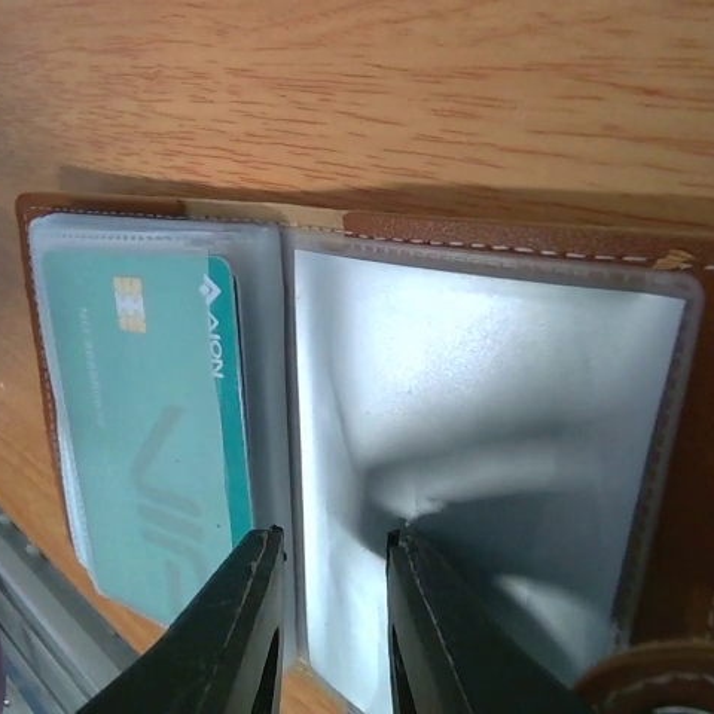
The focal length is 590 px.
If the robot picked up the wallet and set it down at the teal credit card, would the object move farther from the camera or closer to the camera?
farther
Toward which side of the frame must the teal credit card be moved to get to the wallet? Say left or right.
right
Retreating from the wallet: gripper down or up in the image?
down
